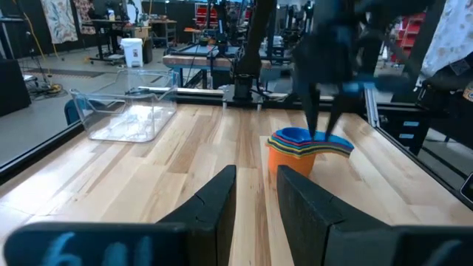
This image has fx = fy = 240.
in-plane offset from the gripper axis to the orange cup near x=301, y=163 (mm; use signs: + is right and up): 90, -120
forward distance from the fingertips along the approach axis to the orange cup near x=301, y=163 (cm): 25.0
